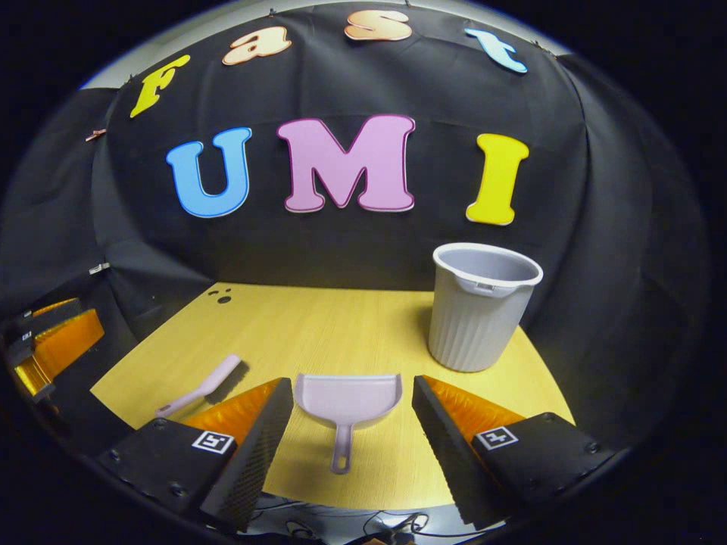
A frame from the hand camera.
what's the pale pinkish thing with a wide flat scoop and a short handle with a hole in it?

a dustpan

Tell me the distance between the camera and pixel 463,247. In inches, please. Just the number.

19.9

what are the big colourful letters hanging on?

a black cloth backdrop

Judging from the image, how far is pixel 398,365 from the broom @ 202,386? In inches, please. Just the number.

15.5

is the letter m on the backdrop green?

no, it's pinkish purple

Quick sanity check: pixel 375,420 more than 20 in out from the camera?

No

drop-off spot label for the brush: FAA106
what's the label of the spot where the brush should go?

the brush should go to the spot labelled FAA106.

